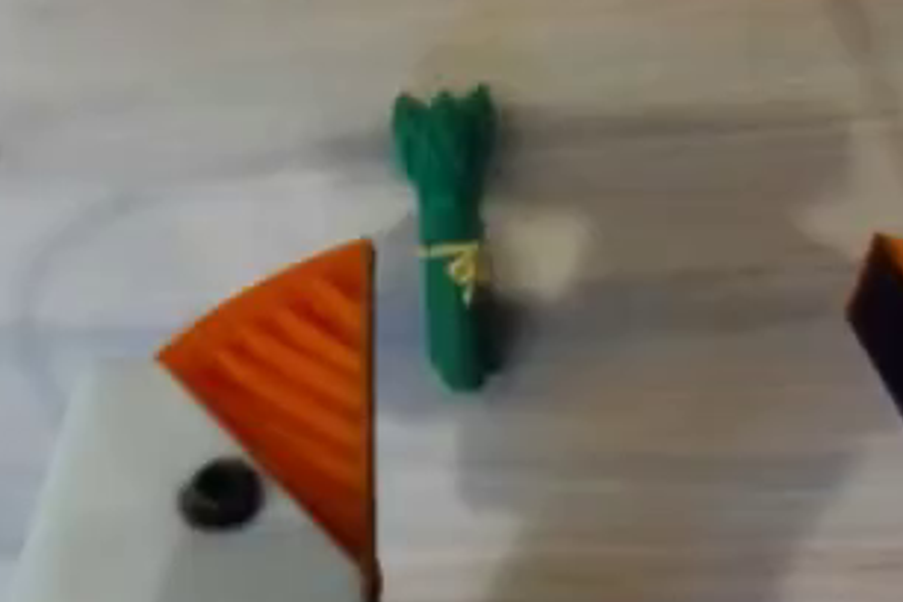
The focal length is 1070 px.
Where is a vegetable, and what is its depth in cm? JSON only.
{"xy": [447, 237], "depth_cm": 35.2}
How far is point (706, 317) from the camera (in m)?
0.36
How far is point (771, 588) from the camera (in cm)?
36.0
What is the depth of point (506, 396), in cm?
37.1
